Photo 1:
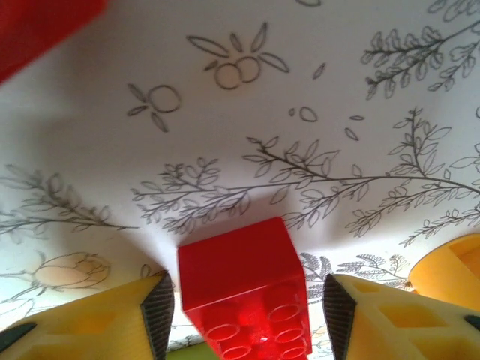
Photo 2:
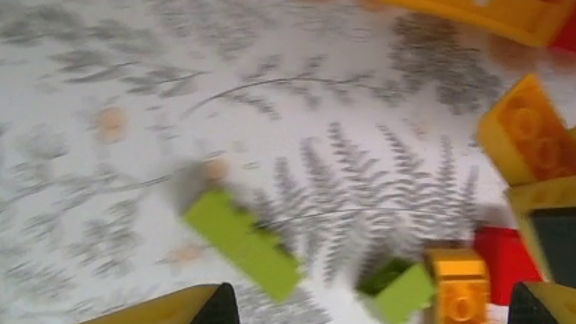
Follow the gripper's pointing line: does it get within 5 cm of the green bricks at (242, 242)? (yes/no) No.
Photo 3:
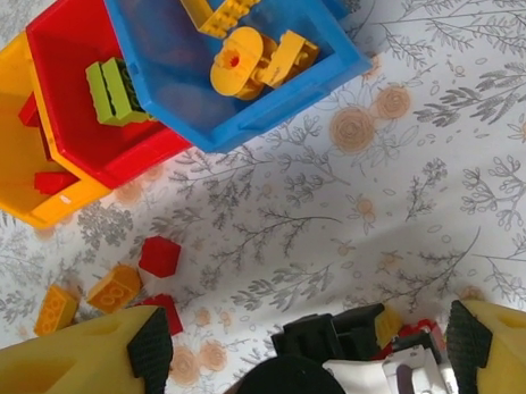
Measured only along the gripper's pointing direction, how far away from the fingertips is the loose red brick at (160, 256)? 28.6 cm.
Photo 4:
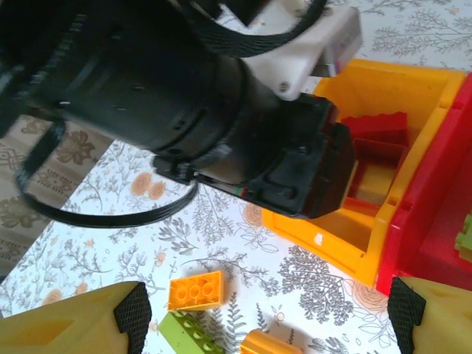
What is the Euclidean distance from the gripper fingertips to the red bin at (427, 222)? 21.1 cm.
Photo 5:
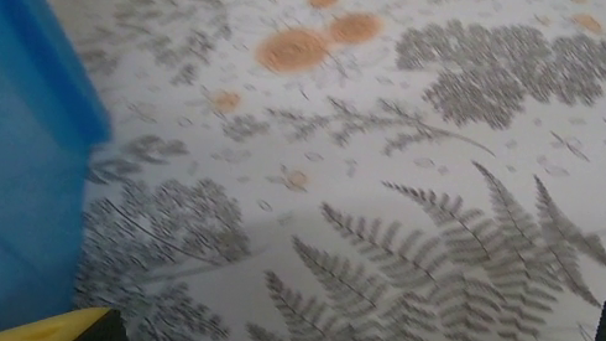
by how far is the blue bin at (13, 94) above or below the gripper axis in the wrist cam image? Up: 1.7 cm.
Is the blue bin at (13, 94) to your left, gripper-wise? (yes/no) Yes.
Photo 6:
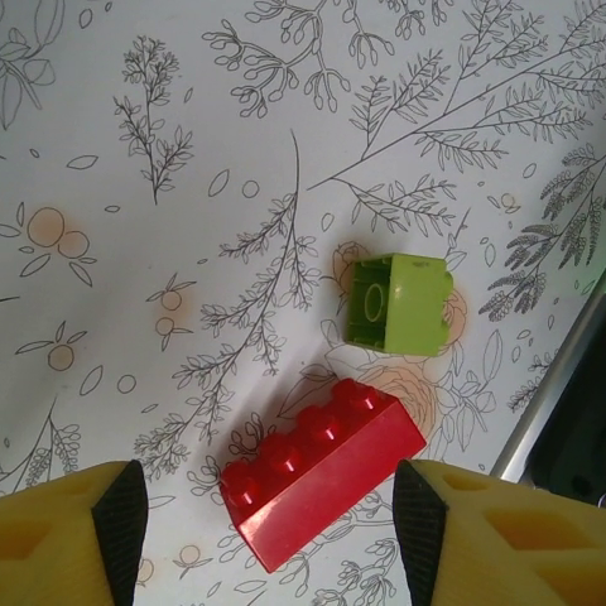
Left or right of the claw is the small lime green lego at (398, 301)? Right.
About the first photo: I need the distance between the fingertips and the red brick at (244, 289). 2.2 cm.
